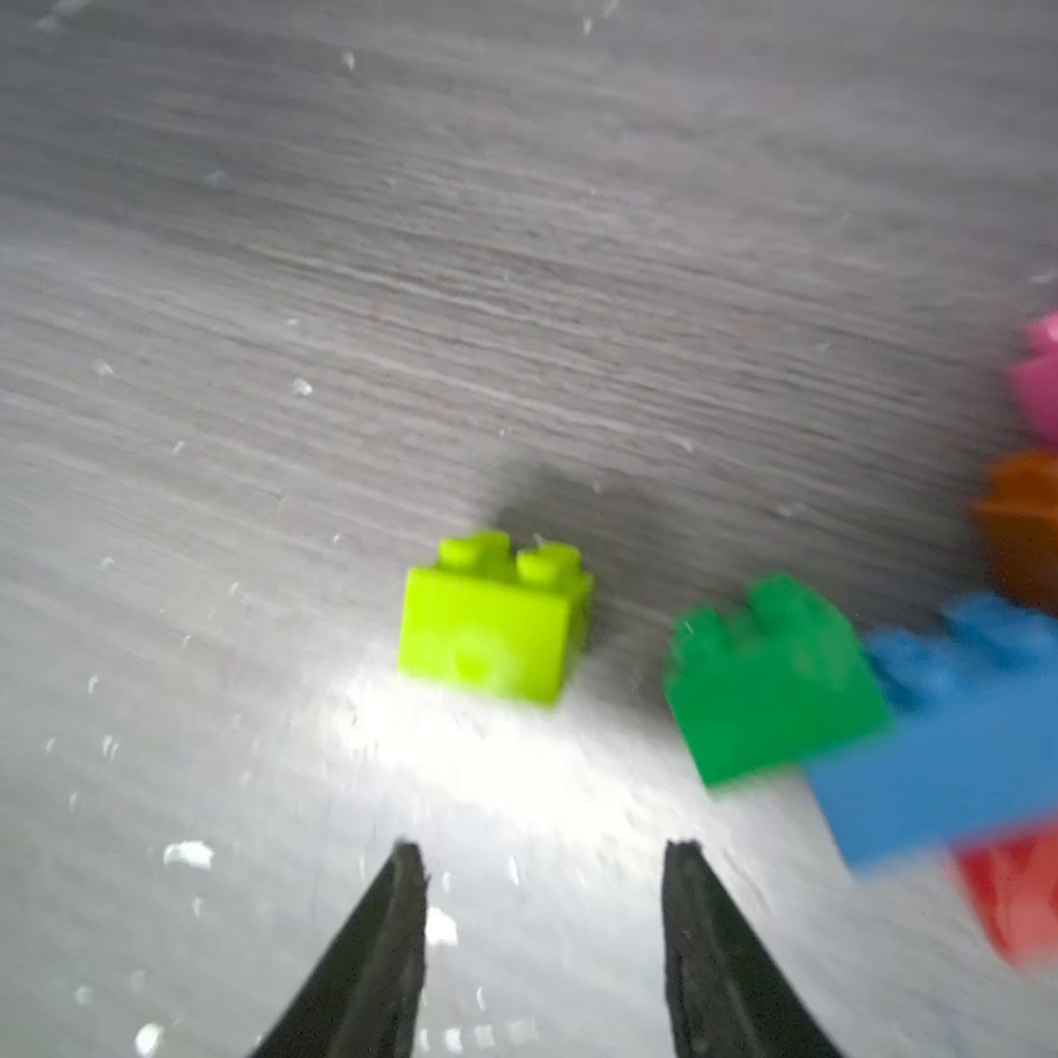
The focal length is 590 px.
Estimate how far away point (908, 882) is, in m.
0.122
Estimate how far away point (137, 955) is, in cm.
17.6
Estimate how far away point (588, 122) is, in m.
0.124
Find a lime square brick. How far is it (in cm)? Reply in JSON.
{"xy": [497, 611], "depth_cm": 10.4}
